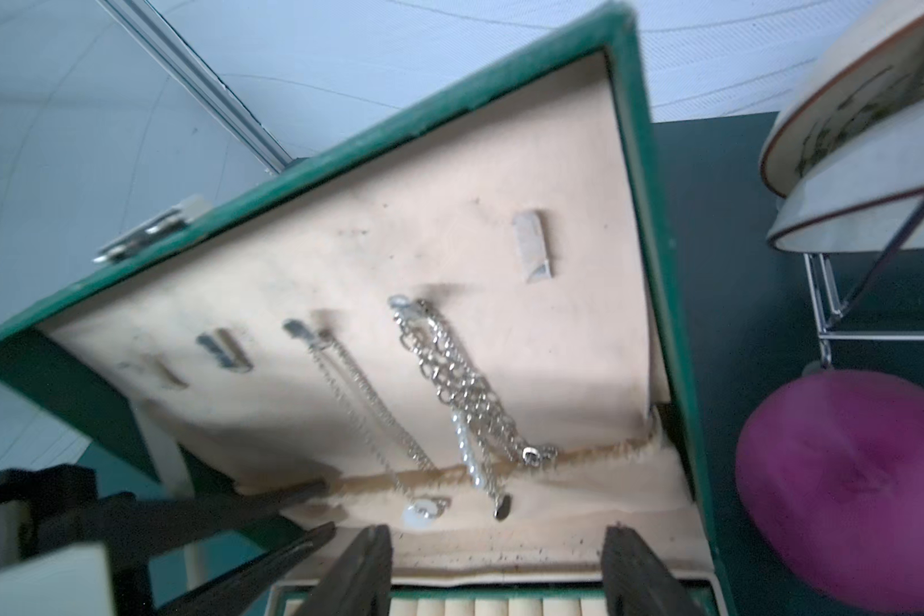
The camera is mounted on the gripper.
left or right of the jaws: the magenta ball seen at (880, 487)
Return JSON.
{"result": "right"}
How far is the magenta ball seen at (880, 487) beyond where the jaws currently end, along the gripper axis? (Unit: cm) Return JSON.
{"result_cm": 3.1}
